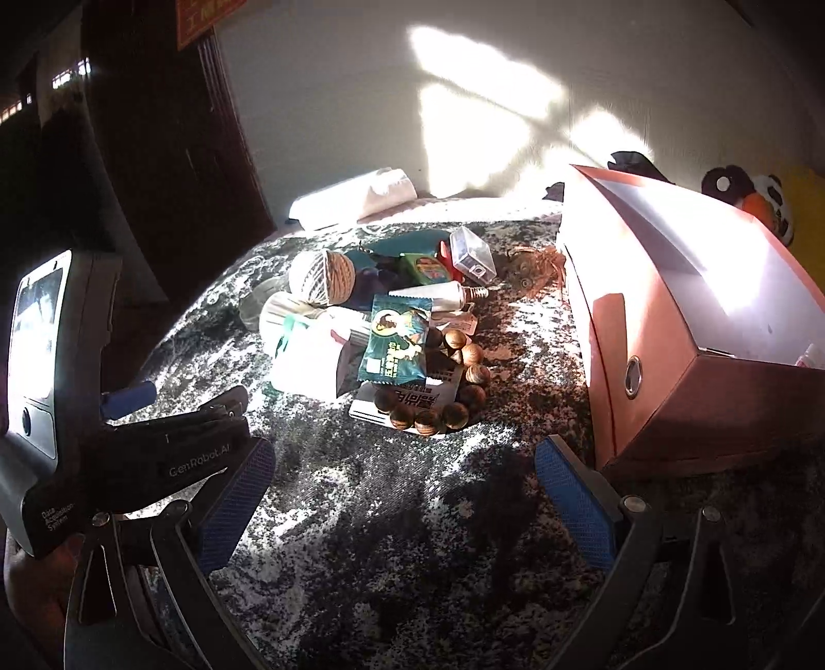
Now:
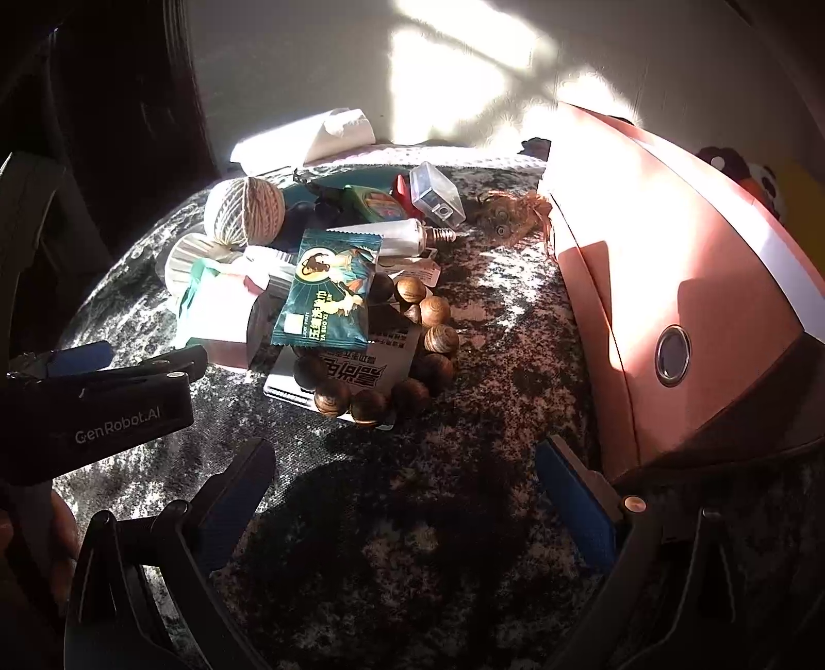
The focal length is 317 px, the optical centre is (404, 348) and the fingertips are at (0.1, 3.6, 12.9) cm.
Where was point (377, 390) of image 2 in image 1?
[433, 411]
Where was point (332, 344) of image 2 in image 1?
[401, 380]
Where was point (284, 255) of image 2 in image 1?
[361, 315]
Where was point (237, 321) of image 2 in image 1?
[327, 364]
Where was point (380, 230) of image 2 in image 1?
[431, 293]
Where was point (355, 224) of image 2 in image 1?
[410, 287]
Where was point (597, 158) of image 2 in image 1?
[593, 219]
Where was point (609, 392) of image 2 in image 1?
[599, 407]
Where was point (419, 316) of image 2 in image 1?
[462, 358]
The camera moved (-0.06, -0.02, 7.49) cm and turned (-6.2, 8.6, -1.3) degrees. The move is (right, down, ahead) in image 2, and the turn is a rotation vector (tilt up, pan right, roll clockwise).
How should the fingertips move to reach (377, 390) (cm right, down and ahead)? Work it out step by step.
Same point in image 1: (433, 411)
Lens distortion: too large to triangulate
Depth by eye ≈ 17.0 cm
Right of the camera = (x - centre x) · depth / focal length = (377 - 404) · 17.0 / 317 = -1.4 cm
Down from the camera = (y - centre y) · depth / focal length = (390 - 348) · 17.0 / 317 = 2.3 cm
Offset = (right, down, depth) - fingertips = (-1.4, 2.3, 17.0) - (0.1, 3.6, 12.9) = (-1.5, -1.3, 4.1) cm
Between the fingers? no
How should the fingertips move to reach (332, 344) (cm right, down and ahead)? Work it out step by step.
Same point in image 1: (401, 380)
Lens distortion: small
Without the rotation = (401, 380) rotated by (6.2, -8.6, 1.3) degrees = (353, 345)
Shift in x = 353 - 332 = 21 px
Pixels from centre = 353 - 404 = -51 px
Depth = (focal length · move right - pixels from centre · move ahead) / shift = (317 · (-0.06) - (-51) · 7.49) / 21 = (-19.02 - (-381.99)) / 21 = 362.97 / 21 = 17.3 cm
Right of the camera = (x - centre x) · depth / focal length = (332 - 404) · 17.3 / 317 = -3.9 cm
Down from the camera = (y - centre y) · depth / focal length = (344 - 348) · 17.3 / 317 = -0.2 cm
Offset = (right, down, depth) - fingertips = (-3.9, -0.2, 17.3) - (0.1, 3.6, 12.9) = (-4.0, -3.8, 4.4) cm
Between the fingers? no
